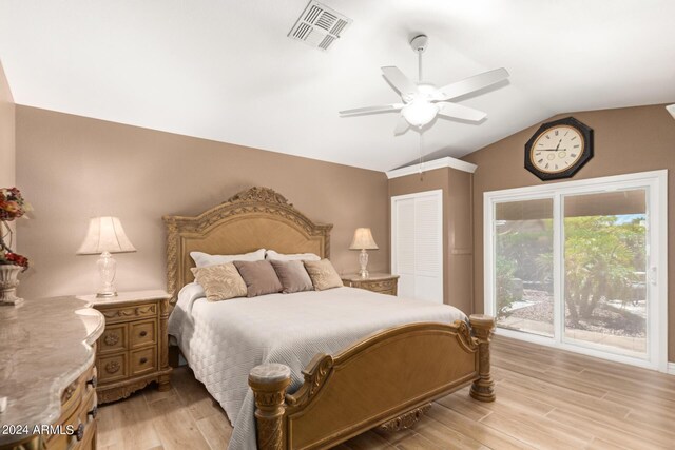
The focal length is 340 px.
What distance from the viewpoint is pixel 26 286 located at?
2.76m

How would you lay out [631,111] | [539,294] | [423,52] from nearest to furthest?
[423,52] < [631,111] < [539,294]

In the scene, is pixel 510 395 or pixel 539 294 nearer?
pixel 510 395

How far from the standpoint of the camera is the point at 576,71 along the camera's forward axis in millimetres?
2875

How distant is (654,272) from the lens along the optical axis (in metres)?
3.38

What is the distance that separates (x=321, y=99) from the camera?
331 cm

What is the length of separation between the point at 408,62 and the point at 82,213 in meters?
3.11

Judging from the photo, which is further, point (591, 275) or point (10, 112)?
point (591, 275)

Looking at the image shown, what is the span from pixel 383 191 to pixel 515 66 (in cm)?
267

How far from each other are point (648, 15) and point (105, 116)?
4.10m

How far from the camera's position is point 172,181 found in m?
3.43

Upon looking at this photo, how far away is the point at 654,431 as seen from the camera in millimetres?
2275

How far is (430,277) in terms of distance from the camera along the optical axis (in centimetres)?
468

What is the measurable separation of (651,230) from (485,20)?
281cm

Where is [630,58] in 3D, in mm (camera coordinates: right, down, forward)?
(2198, -1252, 2557)

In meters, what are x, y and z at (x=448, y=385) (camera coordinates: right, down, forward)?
(0.80, 1.15, 2.44)

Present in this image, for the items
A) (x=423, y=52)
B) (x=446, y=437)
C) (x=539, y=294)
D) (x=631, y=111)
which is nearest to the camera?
(x=446, y=437)

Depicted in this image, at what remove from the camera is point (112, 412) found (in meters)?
2.48

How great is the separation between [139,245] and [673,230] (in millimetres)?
5122

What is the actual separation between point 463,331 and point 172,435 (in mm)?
2113

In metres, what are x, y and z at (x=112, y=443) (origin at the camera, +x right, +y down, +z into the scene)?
(-1.40, 1.36, 2.11)

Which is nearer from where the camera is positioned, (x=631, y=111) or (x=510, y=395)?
(x=510, y=395)

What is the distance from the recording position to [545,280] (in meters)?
4.19
